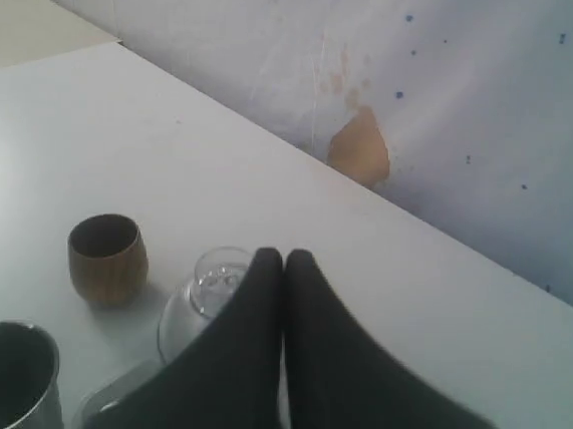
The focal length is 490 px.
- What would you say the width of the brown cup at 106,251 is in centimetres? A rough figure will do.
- 7 centimetres
